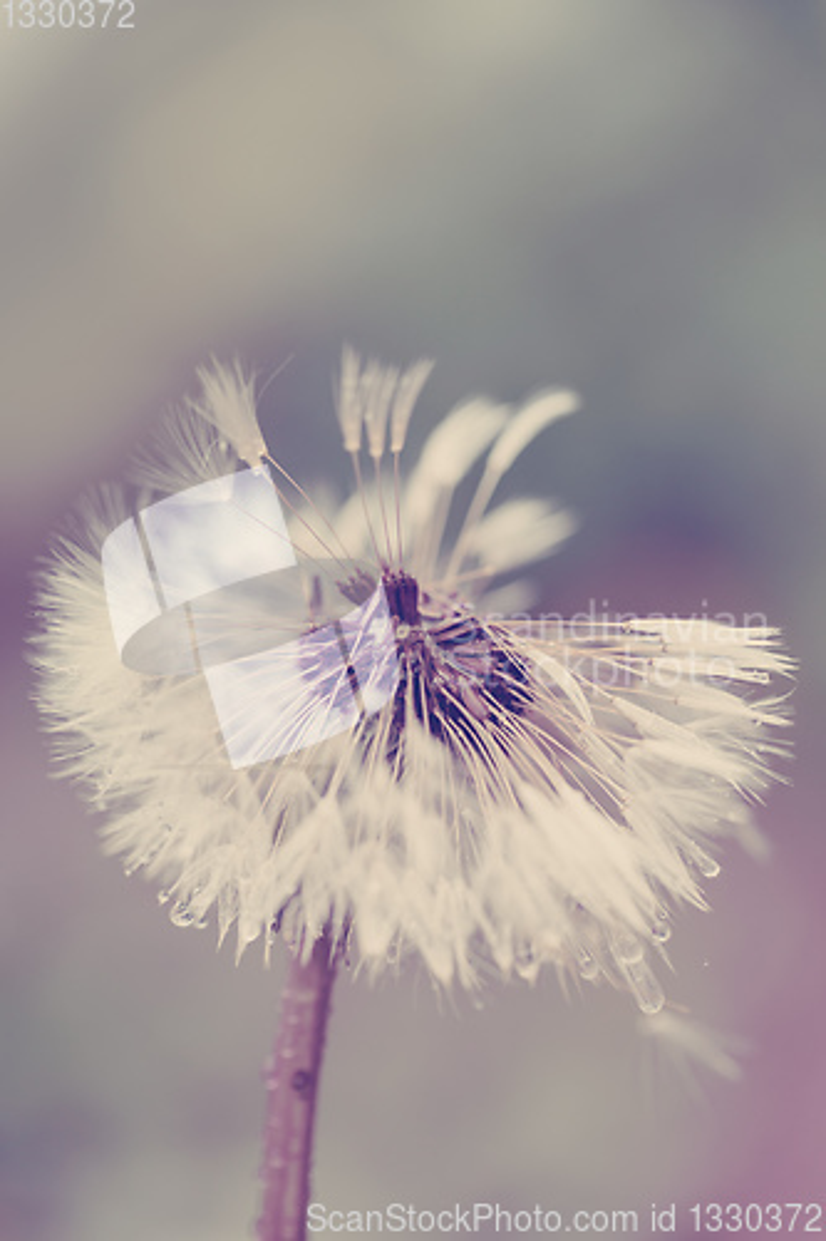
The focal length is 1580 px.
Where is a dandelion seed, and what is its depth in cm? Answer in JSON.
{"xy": [415, 701], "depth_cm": 9.2}
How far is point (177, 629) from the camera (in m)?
0.096
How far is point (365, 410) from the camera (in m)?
0.099
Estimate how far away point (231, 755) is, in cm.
9.3
